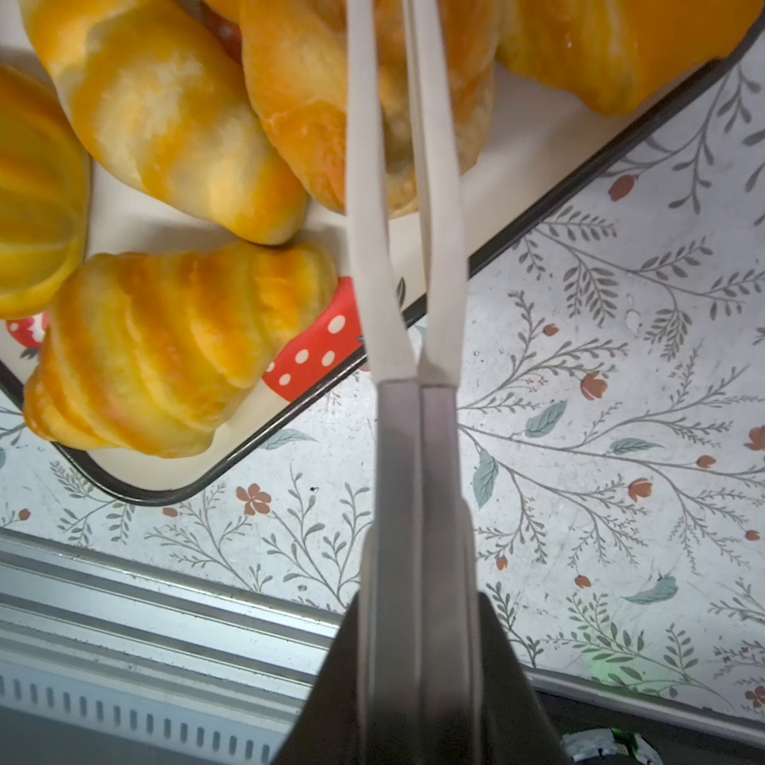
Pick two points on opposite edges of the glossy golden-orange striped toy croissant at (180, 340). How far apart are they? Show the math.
Physical size ≈ 7.6 cm
Opposite edges: (177, 456), (183, 252)
Size in the image = √((183 − 177)² + (456 − 252)²) = 204 px
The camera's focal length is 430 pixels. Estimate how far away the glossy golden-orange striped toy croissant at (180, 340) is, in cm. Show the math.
Distance from the camera = focal length × physical size ÷ size in the image = 430 × 7.6 ÷ 204 = 16.0 cm
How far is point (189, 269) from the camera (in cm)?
16.2
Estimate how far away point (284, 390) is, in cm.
19.7
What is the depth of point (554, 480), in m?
0.212
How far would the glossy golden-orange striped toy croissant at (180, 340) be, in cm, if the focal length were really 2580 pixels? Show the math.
Distance from the camera = focal length × physical size ÷ size in the image = 2580 × 7.6 ÷ 204 = 96.1 cm
